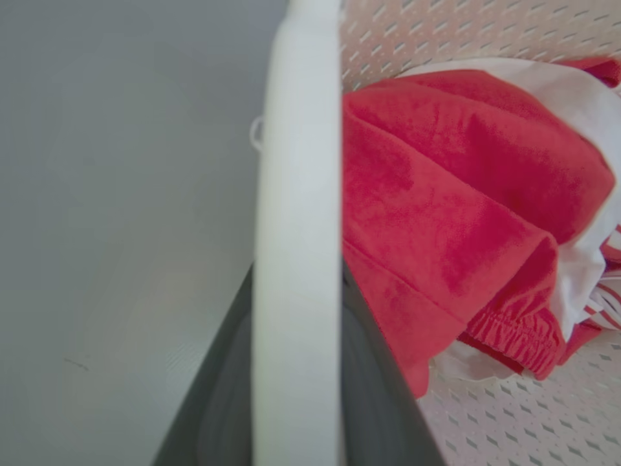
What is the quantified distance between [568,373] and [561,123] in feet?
0.468

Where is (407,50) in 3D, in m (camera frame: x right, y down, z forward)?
(0.042, -0.079, 0.136)

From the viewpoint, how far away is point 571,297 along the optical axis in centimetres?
15.8

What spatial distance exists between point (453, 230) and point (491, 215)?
1.6 centimetres

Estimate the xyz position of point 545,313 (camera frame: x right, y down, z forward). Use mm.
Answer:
(99, 34, 137)

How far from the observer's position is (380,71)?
0.144 m

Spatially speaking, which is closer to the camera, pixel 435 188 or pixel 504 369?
pixel 435 188

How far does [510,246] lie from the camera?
0.111 meters

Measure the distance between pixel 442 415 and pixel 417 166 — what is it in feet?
0.416

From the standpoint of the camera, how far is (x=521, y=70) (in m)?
0.142

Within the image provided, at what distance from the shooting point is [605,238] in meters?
0.145

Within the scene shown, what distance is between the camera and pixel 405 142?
113 millimetres

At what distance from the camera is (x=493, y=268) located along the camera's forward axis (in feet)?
0.358

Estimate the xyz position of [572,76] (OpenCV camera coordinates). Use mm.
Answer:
(111, -66, 133)

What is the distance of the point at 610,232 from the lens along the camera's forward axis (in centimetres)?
14.3

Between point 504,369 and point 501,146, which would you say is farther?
point 504,369

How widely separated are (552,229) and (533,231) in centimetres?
3.4

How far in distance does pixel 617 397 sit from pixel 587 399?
0.016m

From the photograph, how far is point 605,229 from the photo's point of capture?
13.8 centimetres

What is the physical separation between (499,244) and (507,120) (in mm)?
46
